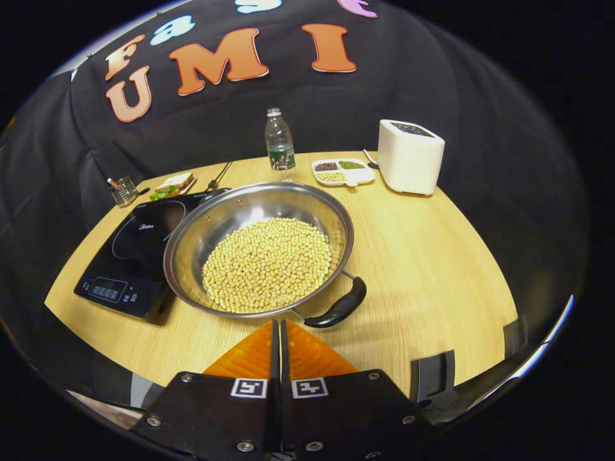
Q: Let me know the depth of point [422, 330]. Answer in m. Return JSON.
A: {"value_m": 0.195}
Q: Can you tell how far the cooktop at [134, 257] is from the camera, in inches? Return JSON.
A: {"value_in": 10.1}
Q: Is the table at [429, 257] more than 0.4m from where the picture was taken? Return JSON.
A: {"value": false}
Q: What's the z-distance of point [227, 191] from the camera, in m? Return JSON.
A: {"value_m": 0.331}
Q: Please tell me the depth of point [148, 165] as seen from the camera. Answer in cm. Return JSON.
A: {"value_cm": 69.3}
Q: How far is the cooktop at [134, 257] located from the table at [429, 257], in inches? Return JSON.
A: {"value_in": 19.4}
